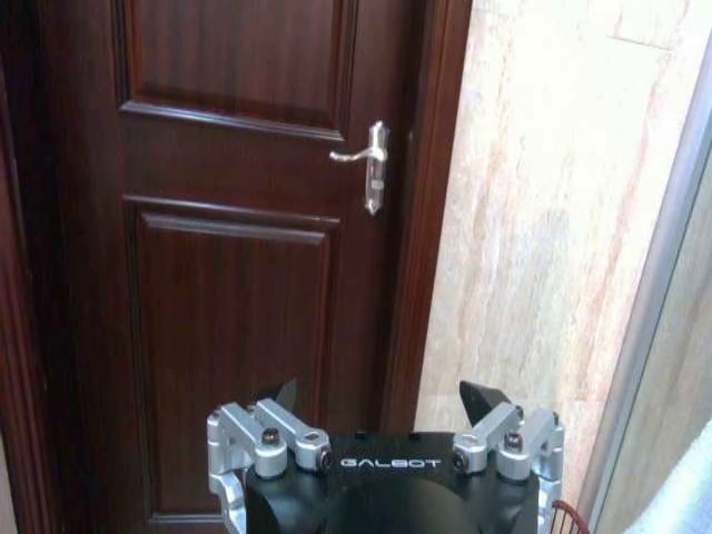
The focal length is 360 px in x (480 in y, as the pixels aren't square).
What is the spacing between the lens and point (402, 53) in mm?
735

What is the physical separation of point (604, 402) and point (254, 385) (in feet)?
2.820

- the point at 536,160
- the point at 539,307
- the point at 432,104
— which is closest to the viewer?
the point at 432,104

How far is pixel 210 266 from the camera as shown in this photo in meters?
0.782

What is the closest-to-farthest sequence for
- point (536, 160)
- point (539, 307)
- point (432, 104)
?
point (432, 104) → point (536, 160) → point (539, 307)

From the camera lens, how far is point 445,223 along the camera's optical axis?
730 millimetres

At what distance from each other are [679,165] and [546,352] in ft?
1.315

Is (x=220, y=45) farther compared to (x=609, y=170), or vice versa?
(x=609, y=170)

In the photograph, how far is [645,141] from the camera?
750 mm

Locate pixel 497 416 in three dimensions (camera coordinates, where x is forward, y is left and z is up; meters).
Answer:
(0.147, -0.056, -0.045)

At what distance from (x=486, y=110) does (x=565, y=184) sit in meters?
0.214

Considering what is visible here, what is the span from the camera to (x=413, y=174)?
2.279 feet

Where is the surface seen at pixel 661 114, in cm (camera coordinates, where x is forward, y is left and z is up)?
(74.2, -62.0, 24.2)

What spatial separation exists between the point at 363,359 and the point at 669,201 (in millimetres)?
726

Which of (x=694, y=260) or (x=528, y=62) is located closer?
(x=528, y=62)

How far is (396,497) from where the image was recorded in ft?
0.387

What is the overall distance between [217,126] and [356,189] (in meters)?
0.297

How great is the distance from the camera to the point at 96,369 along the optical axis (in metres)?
0.801

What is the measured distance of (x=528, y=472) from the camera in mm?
124

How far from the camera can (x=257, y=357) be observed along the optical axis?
84.9cm

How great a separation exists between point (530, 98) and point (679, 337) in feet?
1.939

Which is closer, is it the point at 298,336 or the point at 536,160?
the point at 536,160

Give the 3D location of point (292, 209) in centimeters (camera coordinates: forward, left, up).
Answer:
(77.7, 14.8, 9.8)
